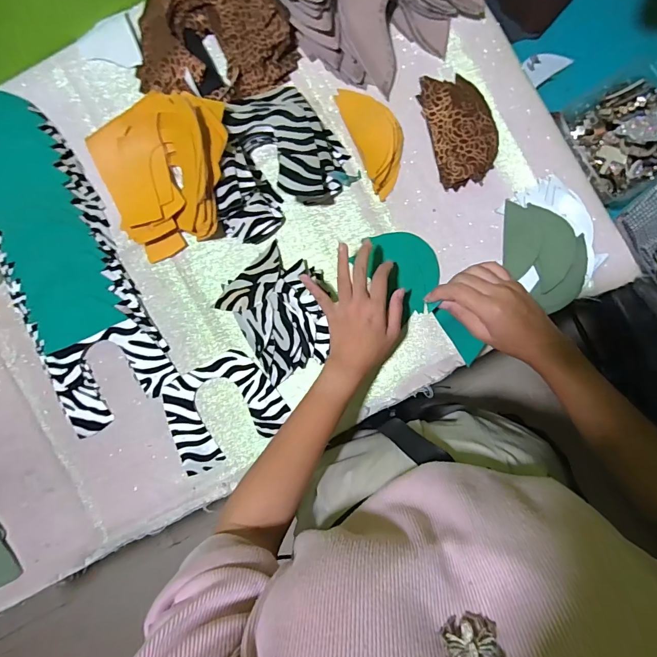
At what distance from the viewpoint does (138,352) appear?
20.67 inches

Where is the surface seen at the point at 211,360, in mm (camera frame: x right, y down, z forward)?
(-151, 43, 525)

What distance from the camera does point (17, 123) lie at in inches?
21.50

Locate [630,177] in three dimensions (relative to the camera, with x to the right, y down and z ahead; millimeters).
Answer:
(451, -226, 560)

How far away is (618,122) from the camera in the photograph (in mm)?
542

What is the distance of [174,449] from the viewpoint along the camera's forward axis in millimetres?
521

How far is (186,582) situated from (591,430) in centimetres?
36.2

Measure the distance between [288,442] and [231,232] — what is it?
0.274m

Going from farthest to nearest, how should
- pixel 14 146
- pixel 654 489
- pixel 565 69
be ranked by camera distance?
pixel 565 69, pixel 14 146, pixel 654 489

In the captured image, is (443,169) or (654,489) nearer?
(654,489)

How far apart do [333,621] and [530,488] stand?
0.554ft

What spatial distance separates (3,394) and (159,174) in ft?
1.171

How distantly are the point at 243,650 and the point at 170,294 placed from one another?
1.370ft

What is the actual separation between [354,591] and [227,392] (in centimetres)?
34.5

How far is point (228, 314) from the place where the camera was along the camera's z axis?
0.522m

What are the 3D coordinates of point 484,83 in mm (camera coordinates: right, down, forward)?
(197, -308, 486)

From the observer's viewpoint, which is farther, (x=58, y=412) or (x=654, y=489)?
(x=58, y=412)

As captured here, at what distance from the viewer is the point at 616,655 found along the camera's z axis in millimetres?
168

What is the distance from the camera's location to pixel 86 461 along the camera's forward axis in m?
0.537

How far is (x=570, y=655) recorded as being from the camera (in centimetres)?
17.4

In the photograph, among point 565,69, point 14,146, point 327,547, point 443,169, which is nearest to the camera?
point 327,547

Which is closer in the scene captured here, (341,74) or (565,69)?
(341,74)

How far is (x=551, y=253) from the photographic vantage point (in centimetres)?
46.0
